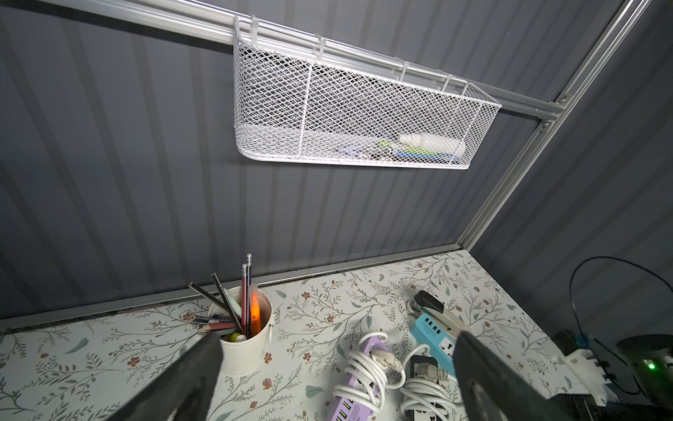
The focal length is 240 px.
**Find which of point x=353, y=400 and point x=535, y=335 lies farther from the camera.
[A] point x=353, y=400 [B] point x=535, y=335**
B

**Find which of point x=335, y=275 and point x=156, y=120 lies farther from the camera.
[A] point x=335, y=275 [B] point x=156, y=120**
A

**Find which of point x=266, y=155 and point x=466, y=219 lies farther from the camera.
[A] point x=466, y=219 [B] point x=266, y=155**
A

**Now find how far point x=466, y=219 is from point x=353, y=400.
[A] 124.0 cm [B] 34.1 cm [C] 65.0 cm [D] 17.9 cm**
C

